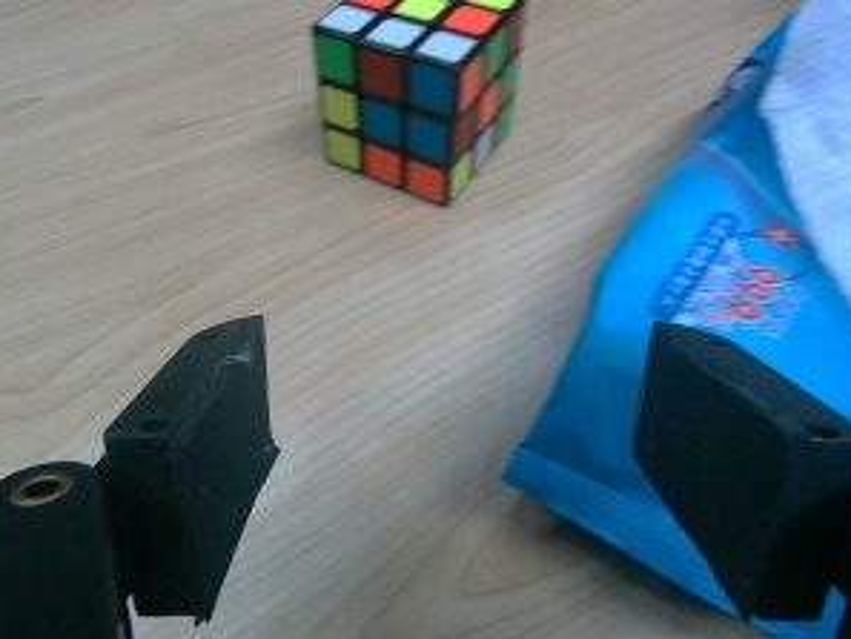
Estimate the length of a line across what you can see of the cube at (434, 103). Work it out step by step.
True size ≈ 7.2 cm
Opposite edges: (322, 103), (511, 103)
Size in the image = 511 − 322 = 189 px
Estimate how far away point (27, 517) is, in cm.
6.2
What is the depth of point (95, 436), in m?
0.182
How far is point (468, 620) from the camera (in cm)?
15.2
